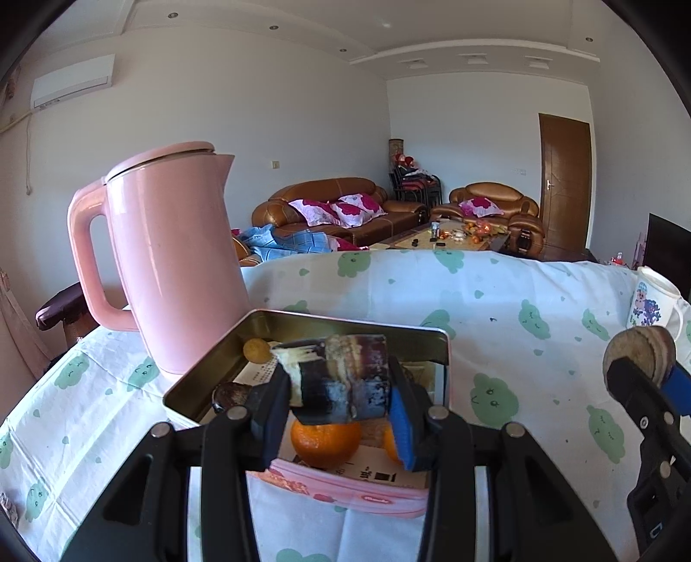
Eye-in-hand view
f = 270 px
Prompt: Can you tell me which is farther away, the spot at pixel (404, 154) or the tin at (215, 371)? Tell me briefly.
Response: Looks like the spot at pixel (404, 154).

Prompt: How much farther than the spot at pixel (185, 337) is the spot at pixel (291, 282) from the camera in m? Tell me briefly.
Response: Close to 0.13 m.

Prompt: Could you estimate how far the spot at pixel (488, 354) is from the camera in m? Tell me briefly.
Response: Looks like 0.24 m.

